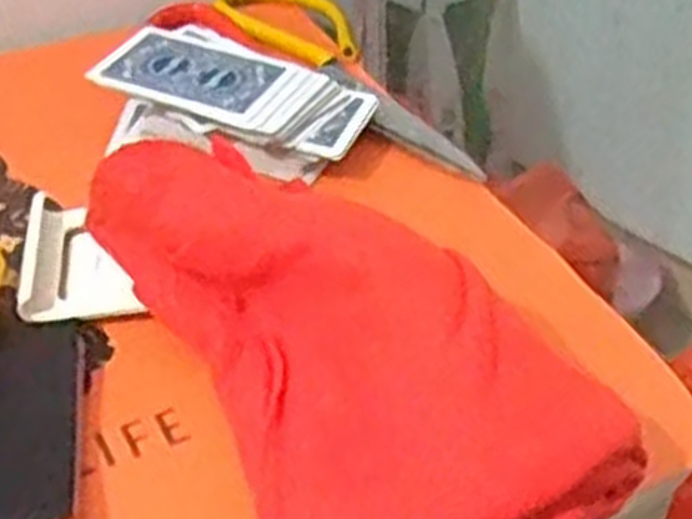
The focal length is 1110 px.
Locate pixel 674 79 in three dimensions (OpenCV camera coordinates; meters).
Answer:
(0.347, -0.191, 1.151)

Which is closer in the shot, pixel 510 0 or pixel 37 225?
pixel 37 225

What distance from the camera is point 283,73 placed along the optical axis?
0.530m

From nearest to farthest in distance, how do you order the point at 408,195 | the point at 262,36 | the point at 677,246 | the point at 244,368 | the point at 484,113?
the point at 244,368 < the point at 408,195 < the point at 262,36 < the point at 677,246 < the point at 484,113

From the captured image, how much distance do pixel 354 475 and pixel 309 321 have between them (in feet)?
0.225

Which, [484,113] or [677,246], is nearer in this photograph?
[677,246]

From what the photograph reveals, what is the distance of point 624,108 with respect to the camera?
4.058ft

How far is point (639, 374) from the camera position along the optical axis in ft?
1.419

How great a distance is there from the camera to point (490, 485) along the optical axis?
0.334 meters

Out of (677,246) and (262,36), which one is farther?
(677,246)

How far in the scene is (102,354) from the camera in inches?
17.02

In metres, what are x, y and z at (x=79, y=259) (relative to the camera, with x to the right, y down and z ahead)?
(-0.111, 0.000, 0.467)

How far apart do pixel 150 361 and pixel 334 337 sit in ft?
0.287

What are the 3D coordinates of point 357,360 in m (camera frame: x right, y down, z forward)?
(0.004, 0.034, 0.370)

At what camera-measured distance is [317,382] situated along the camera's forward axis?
1.232 ft

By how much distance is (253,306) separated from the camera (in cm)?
40.9

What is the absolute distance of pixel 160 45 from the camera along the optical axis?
55.7 centimetres

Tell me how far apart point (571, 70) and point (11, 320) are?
98.5 centimetres

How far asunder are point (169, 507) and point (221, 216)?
0.102 meters

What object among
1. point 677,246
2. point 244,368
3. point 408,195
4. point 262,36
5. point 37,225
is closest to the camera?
point 244,368

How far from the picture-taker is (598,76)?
1.262 metres

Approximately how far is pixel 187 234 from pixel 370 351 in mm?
81

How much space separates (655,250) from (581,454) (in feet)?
3.097
